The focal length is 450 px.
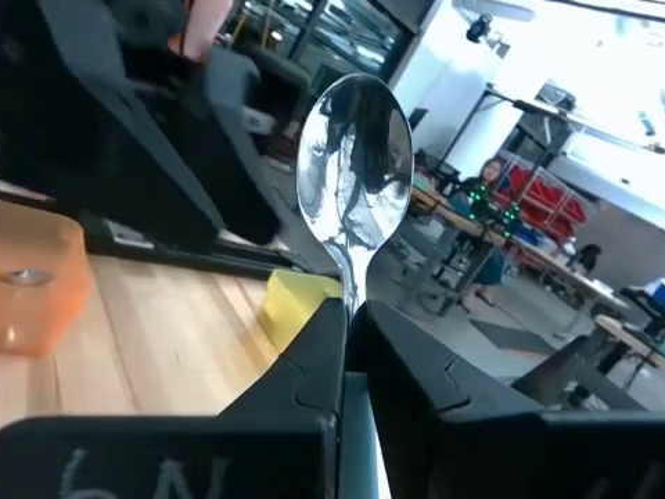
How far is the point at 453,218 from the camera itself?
3.386 metres

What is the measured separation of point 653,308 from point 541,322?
7.831ft

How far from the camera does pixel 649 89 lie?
4.852 metres

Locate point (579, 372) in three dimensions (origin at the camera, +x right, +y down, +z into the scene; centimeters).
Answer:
(145.1, 71.9, 267.5)

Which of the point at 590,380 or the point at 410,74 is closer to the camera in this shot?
the point at 590,380

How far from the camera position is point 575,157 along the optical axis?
5574mm

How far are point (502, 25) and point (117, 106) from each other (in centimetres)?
617.1

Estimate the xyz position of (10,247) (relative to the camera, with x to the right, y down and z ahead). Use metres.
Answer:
(-0.302, -0.002, 0.410)

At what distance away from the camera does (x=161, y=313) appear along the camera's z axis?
483 millimetres

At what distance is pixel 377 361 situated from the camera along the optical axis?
0.092 m

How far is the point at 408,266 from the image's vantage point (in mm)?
4082

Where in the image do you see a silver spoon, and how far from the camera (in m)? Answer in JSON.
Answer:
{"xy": [355, 150], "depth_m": 0.111}

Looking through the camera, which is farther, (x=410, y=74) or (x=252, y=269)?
(x=410, y=74)

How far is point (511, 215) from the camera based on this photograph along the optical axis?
3.723 meters

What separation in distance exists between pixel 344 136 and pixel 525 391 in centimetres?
320.3

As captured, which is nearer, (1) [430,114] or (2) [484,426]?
(2) [484,426]

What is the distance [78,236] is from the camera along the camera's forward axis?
0.414m
